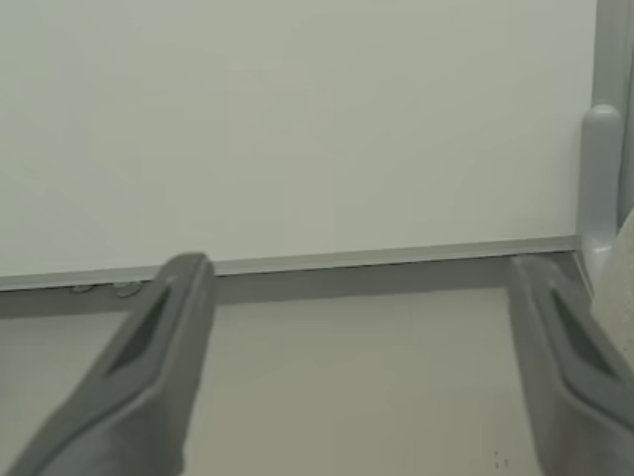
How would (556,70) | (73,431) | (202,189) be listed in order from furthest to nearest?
(202,189)
(556,70)
(73,431)

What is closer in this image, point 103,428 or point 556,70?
point 103,428

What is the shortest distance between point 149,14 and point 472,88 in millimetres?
328

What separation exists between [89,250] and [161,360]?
835mm

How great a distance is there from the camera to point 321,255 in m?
0.86

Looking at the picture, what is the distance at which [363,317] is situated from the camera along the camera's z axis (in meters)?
0.87

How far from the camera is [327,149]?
789 mm

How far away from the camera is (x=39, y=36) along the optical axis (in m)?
0.74

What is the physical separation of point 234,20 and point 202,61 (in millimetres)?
55

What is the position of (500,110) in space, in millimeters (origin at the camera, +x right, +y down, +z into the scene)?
(188, -130, 750)

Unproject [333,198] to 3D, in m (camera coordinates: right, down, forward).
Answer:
(0.018, -0.044, 0.821)

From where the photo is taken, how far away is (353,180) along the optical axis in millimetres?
806

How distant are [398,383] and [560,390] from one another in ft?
2.33

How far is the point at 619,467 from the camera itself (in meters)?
0.07

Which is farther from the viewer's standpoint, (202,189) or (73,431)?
(202,189)

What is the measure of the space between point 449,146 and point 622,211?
7.96 inches

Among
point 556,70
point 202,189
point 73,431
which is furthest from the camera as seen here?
point 202,189

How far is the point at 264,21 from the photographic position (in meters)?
0.72

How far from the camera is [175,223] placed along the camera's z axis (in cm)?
85.4

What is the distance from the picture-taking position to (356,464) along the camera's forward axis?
700 mm

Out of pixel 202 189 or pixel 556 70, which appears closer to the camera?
pixel 556 70

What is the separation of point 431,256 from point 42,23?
1.591ft

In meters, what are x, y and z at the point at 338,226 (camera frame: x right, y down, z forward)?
(0.024, -0.012, 0.840)
